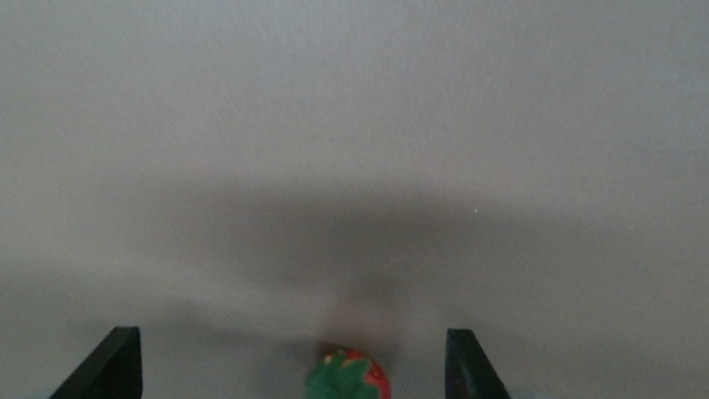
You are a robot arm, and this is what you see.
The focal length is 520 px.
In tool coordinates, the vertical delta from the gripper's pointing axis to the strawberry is 0.9 inches down.
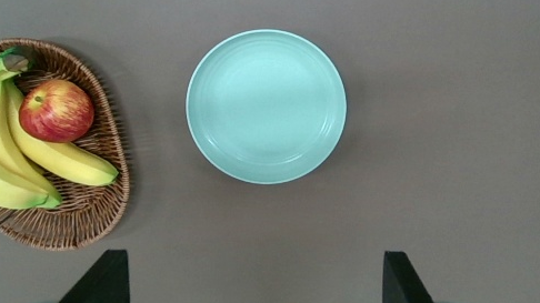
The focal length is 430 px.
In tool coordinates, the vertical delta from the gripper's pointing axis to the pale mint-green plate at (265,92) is 1.4 inches up.
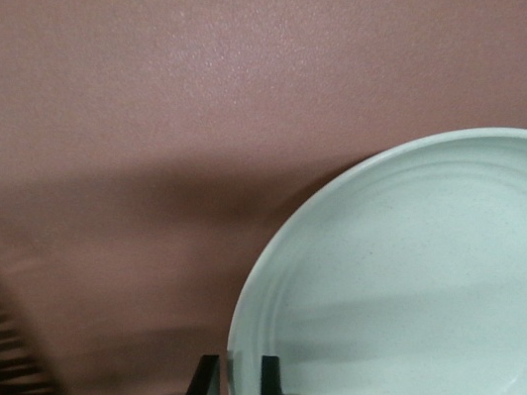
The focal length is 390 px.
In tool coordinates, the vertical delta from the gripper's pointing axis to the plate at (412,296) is 1.2 inches up.
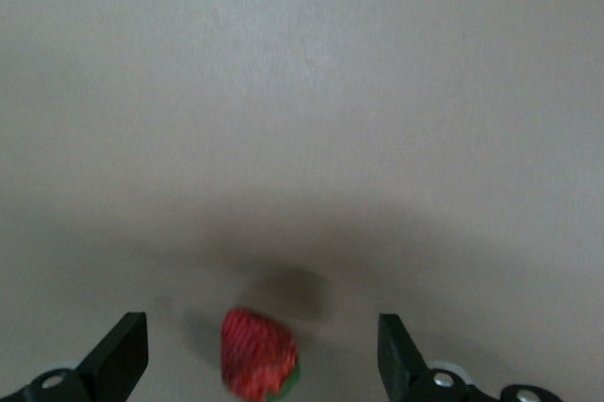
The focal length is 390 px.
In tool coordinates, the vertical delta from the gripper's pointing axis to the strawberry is 0.3 inches down.
